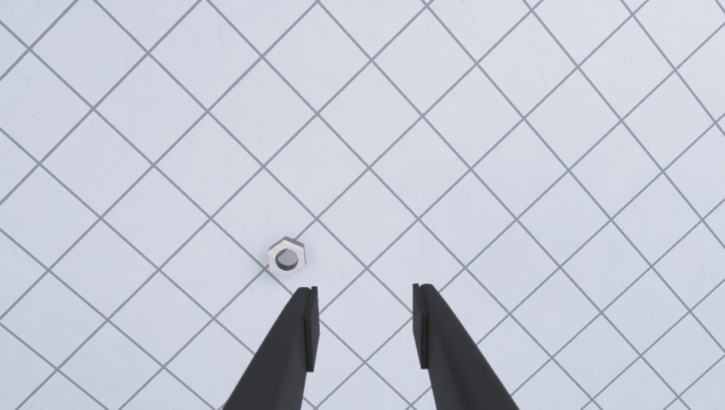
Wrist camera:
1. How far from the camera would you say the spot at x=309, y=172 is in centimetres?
About 27.0 cm.
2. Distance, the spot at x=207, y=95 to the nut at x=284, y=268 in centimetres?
About 10.2 cm.
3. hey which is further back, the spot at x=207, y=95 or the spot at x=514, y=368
It would be the spot at x=514, y=368.
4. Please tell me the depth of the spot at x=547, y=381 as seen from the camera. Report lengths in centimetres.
About 30.4 cm.
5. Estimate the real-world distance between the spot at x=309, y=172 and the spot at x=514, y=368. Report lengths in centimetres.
About 17.3 cm.
